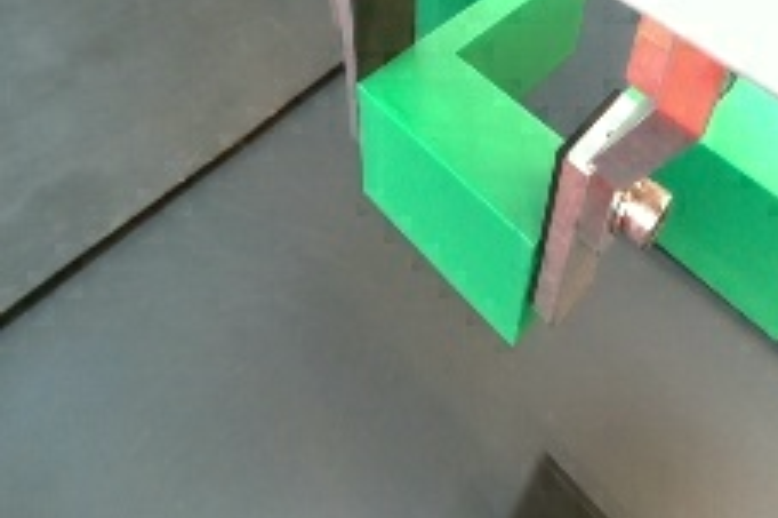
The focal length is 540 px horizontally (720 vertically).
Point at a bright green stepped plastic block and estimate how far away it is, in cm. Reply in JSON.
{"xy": [454, 152], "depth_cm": 14.1}
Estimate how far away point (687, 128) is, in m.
0.096
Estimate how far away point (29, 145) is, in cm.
31.5
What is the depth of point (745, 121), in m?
0.154
